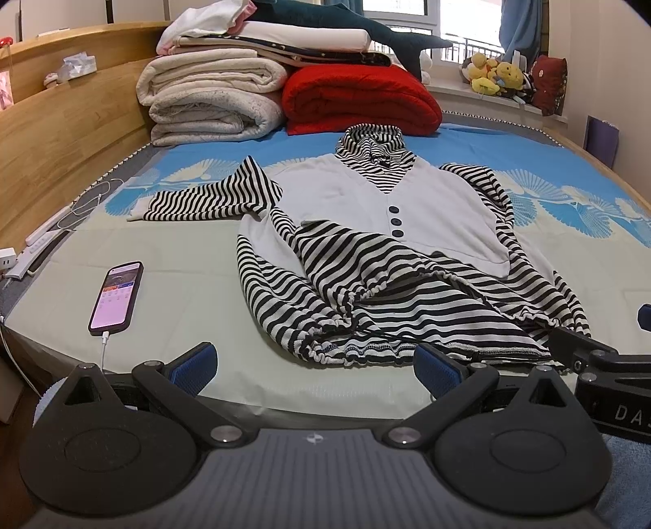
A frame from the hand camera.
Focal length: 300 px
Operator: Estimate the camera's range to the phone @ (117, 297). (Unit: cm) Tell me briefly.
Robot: Roughly 43.0 centimeters.
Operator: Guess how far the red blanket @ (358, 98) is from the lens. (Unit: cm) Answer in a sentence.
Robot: That's 93.2 centimeters.
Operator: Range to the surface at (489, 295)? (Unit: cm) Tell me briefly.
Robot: Roughly 39.6 centimeters from the viewpoint.
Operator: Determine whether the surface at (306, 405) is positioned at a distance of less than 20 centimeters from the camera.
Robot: no
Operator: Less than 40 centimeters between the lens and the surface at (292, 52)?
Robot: no
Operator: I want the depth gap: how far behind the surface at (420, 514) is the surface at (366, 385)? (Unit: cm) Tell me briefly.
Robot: Roughly 28.1 centimeters.
